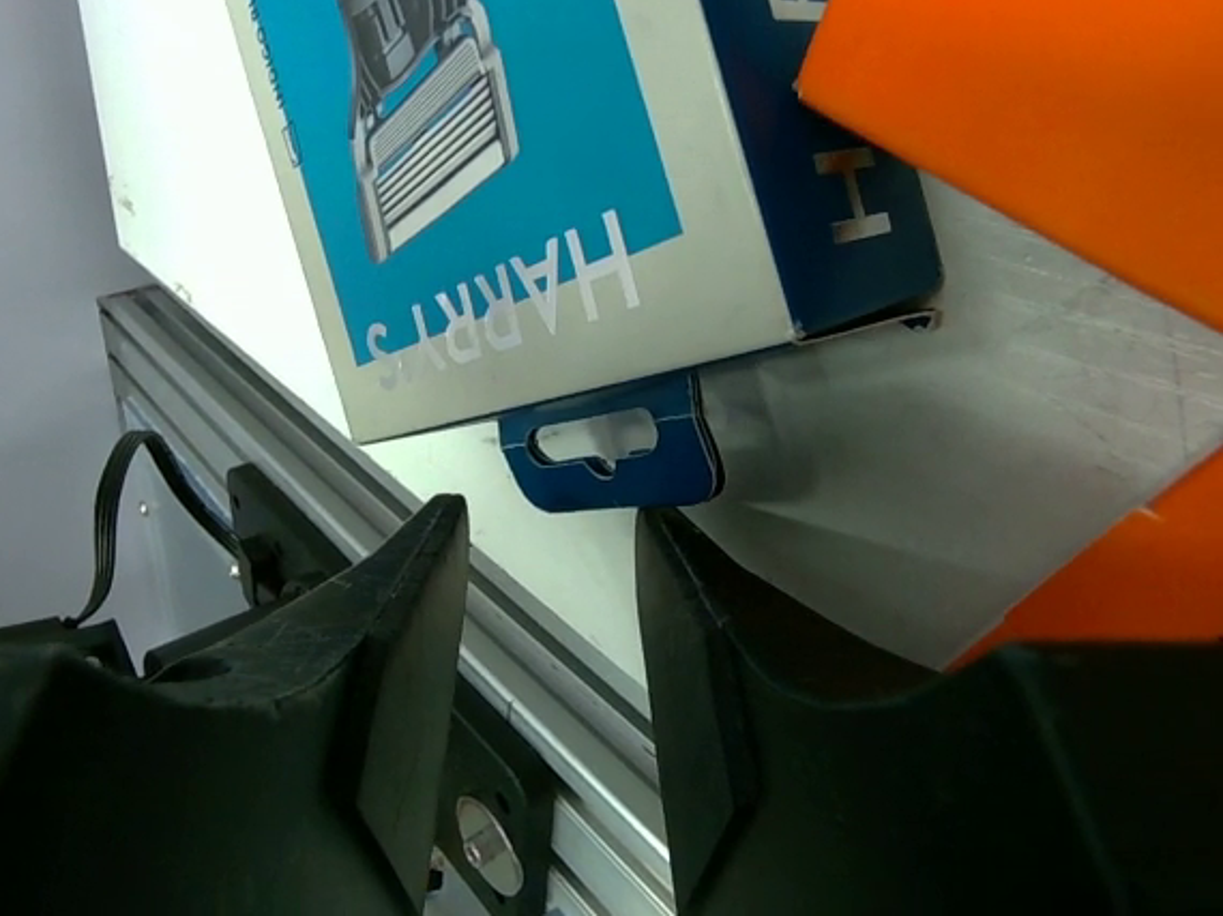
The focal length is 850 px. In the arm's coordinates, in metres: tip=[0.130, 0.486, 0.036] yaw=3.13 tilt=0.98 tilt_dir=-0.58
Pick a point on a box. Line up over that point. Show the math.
Box: at (561, 181)
Spot straight below the gripper: (561, 495)
Error right in the image ≈ 0.015 m
Error up in the image ≈ 0.059 m
Image right, in the arm's axes = (cos(yaw), sin(yaw)) = (cos(3.13), sin(3.13)) = (-1.000, 0.012)
Image up, in the arm's axes = (-sin(yaw), cos(yaw)) = (-0.012, -1.000)
Move = error right × image right + error up × image up = 0.015 × (-1.000, 0.012) + 0.059 × (-0.012, -1.000) = (-0.016, -0.059) m
Goal = tip + move = (0.130, 0.486) + (-0.016, -0.059) = (0.114, 0.427) m
Length of the move = √((-0.016)² + (-0.059)²) = 0.061 m
Lined up before moving (within 0.02 m)? 0.061 ≥ 0.02, so no
